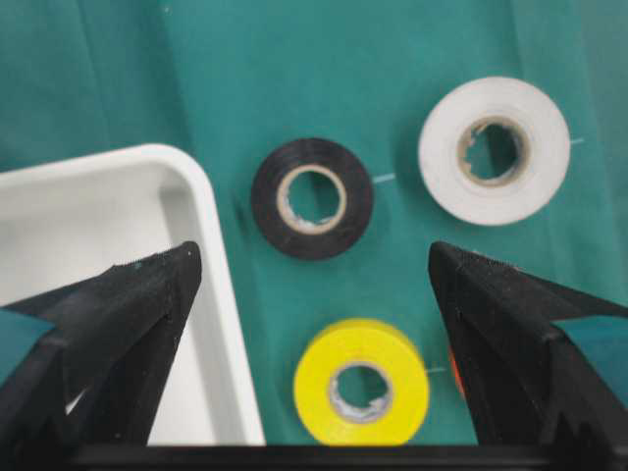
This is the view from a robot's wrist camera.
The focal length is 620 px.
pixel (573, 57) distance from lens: 33 centimetres
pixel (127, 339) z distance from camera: 10 centimetres
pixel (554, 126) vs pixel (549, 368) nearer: pixel (549, 368)
